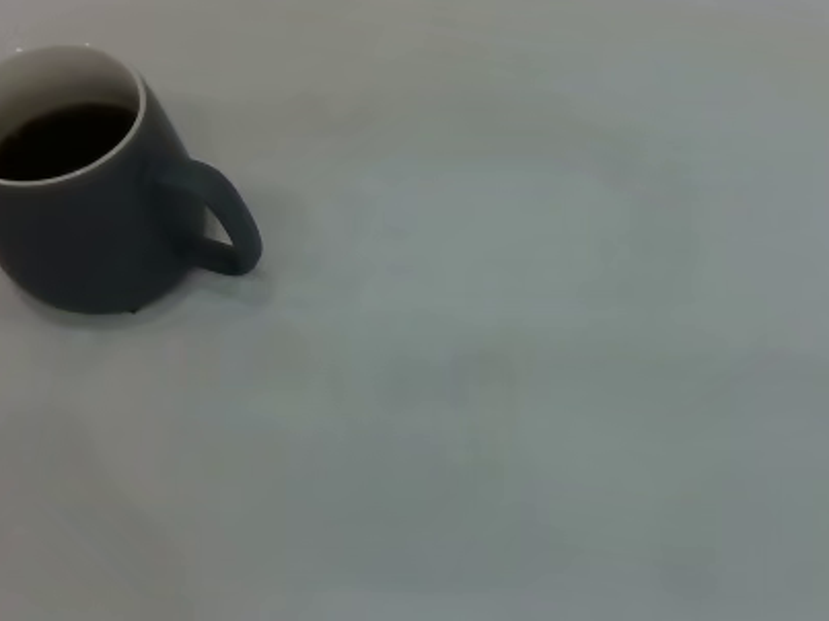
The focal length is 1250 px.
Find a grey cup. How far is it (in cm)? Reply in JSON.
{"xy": [79, 229], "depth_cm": 52.5}
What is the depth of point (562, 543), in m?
0.517
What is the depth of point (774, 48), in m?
0.662
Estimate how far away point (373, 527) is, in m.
0.520
